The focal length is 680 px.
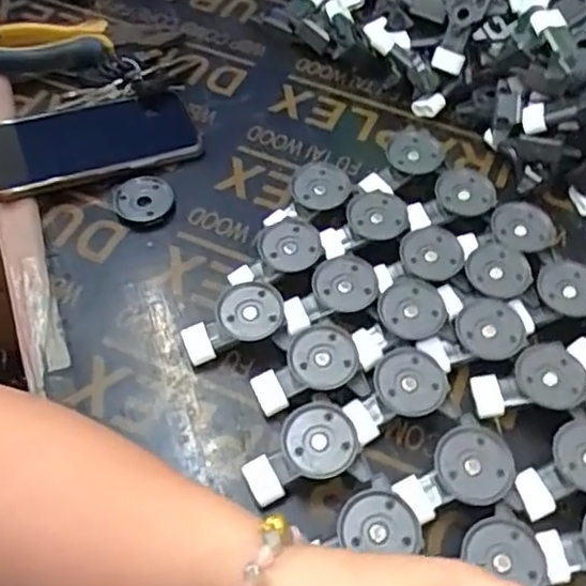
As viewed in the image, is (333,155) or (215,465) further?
(333,155)

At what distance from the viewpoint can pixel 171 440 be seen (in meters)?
0.418

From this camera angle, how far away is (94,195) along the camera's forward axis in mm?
517

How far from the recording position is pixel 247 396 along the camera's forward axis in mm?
434

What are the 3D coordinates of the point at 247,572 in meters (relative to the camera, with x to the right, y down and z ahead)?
(-0.018, 0.114, 0.284)

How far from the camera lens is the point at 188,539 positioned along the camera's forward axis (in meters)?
0.302

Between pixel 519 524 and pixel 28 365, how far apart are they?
31.2 centimetres

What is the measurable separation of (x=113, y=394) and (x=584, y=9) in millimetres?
450

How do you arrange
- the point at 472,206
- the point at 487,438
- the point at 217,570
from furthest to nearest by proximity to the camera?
the point at 472,206, the point at 487,438, the point at 217,570

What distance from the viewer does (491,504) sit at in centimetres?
37.9

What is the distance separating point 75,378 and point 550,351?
0.979ft

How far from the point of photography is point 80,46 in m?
0.573

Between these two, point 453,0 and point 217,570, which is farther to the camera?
point 453,0

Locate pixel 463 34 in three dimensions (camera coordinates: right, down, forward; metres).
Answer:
(0.139, -0.211, 0.549)

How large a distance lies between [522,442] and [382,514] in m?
0.109

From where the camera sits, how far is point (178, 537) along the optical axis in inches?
11.99

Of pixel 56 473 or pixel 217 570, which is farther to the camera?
pixel 56 473

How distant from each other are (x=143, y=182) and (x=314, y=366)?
20.1 centimetres

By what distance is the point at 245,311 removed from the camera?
0.440 meters

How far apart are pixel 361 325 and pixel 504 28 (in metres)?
0.288

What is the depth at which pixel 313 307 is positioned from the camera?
1.493 ft

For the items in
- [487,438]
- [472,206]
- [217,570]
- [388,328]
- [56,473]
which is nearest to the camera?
[217,570]

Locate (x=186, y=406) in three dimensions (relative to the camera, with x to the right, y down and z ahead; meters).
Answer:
(-0.066, 0.071, 0.432)
